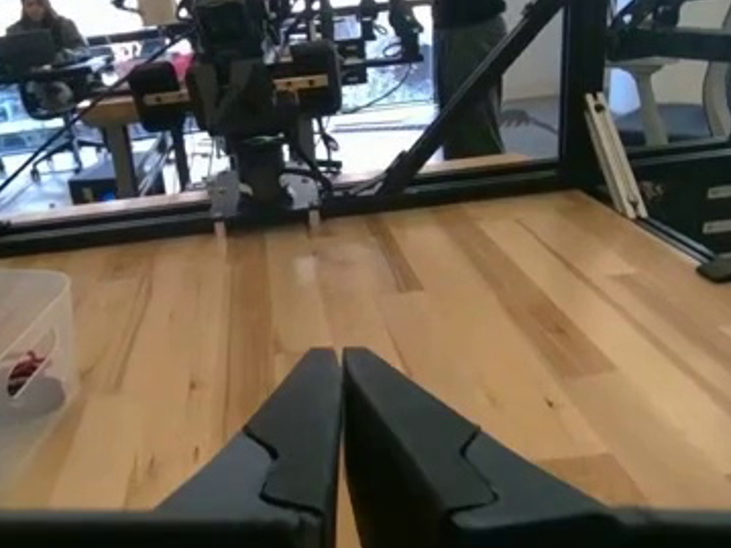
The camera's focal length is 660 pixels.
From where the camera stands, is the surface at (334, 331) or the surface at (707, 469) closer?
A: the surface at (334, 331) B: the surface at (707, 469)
B
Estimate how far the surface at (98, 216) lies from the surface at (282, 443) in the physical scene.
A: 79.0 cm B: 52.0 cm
A
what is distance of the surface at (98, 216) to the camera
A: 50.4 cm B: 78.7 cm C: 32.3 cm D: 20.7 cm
B
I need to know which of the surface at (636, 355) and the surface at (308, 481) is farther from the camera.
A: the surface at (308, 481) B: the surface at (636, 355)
B
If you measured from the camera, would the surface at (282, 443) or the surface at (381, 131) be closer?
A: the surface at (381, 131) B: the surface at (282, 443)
B
